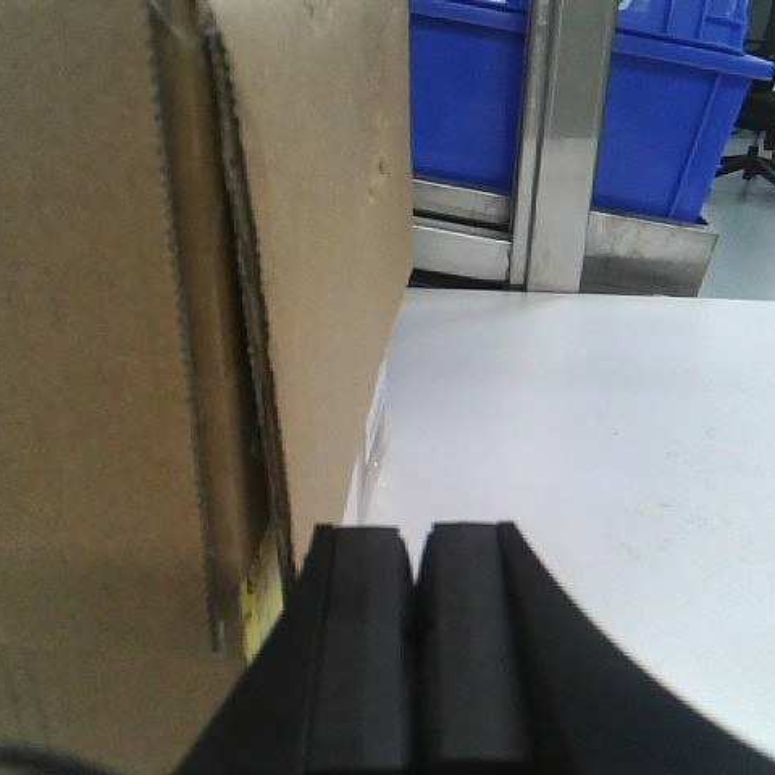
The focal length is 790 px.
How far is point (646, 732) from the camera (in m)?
0.065
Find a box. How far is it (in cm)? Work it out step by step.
Position in the image: (675, 96)
Edge pixels: (665, 216), (694, 48)
Size in the image = sqrt((694 - 665)**2 + (216 - 48)**2) = 170 px
True size ~ 15.2 cm
Distance from the camera = focal length * true size / size in the image = 790 * 15.2 / 170 = 70.6 cm
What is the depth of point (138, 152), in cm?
12.6
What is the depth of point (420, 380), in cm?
56.0
